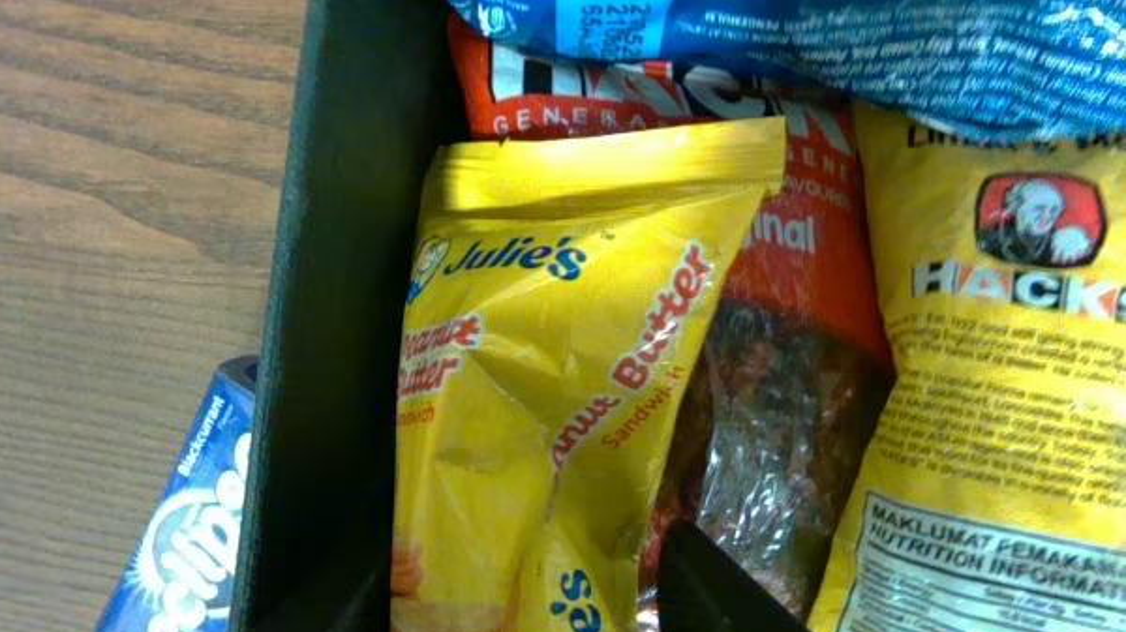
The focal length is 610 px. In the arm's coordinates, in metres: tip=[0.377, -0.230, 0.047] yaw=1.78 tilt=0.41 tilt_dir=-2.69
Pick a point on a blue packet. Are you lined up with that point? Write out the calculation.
Blue packet: pixel (164, 619)
Going straight down, the gripper lands at: (524, 552)
Offset right in the image: about -0.088 m
Offset up in the image: about -0.036 m
Image right, in the arm's axes = (cos(yaw), sin(yaw)) = (cos(1.78), sin(1.78)) = (-0.208, 0.978)
Image up, in the arm's axes = (-sin(yaw), cos(yaw)) = (-0.978, -0.208)
Move = offset right * image right + offset up * image up = -0.088 * (-0.208, 0.978) + (-0.036) * (-0.978, -0.208) = (0.054, -0.079) m
Goal = tip + move = (0.377, -0.230) + (0.054, -0.079) = (0.431, -0.309) m
Length of the move = sqrt(0.054^2 + (-0.079)^2) = 0.096 m
Lined up (within 0.02 m)? 0.096 >= 0.02, so no
